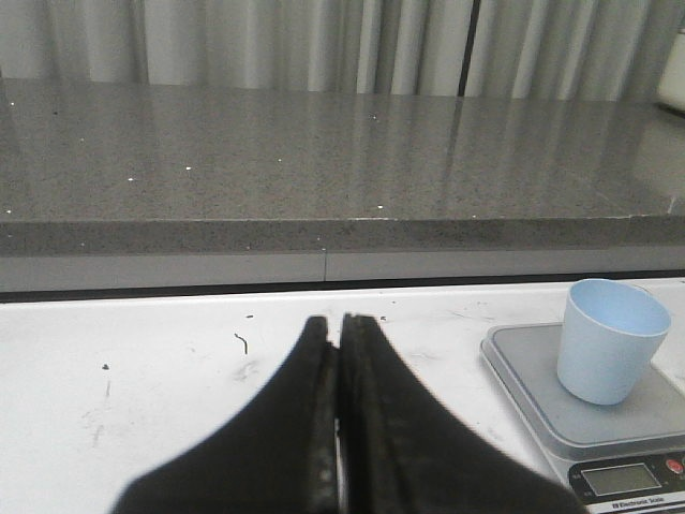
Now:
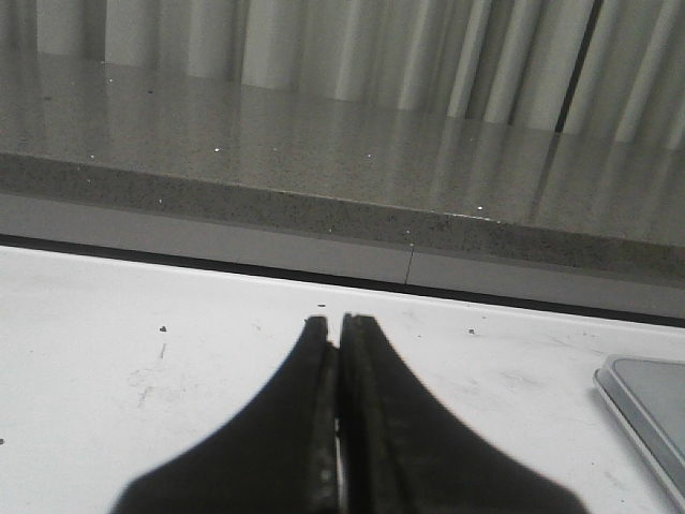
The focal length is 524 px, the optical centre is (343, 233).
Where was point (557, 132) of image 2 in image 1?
[460, 97]
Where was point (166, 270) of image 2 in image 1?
[100, 306]
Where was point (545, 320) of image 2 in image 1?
[446, 295]
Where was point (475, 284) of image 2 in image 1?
[385, 273]
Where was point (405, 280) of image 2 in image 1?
[324, 278]
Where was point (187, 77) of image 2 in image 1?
[91, 84]
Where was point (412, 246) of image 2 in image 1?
[324, 250]
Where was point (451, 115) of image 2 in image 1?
[360, 91]
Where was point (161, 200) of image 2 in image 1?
[83, 243]
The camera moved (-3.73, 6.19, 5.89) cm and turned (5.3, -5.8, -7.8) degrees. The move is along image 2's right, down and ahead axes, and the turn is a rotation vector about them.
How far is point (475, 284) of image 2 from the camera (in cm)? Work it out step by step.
In image 1: (385, 273)
Lens distortion: small
Corrected for the turn = (385, 273) rotated by (-5.3, 5.8, 7.8) degrees = (430, 332)
Parallax in y = 332 − 284 = 48 px
Pixels from centre = 332 − 233 = 99 px
Depth = (focal length × move down − pixels from centre × move ahead) ÷ parallax = (524 × 6.19 − 99 × 5.89) ÷ 48 = (3243.56 − 583.11) ÷ 48 = 2660.45 ÷ 48 = 55.4 cm
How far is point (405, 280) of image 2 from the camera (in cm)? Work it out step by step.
In image 1: (324, 278)
Lens distortion: small
Corrected for the turn = (324, 278) rotated by (-5.3, 5.8, 7.8) degrees = (368, 328)
Parallax in y = 328 − 280 = 48 px
Pixels from centre = 328 − 233 = 95 px
Depth = (focal length × move down − pixels from centre × move ahead) ÷ parallax = (524 × 6.19 − 95 × 5.89) ÷ 48 = (3243.56 − 559.55) ÷ 48 = 2684.01 ÷ 48 = 55.9 cm
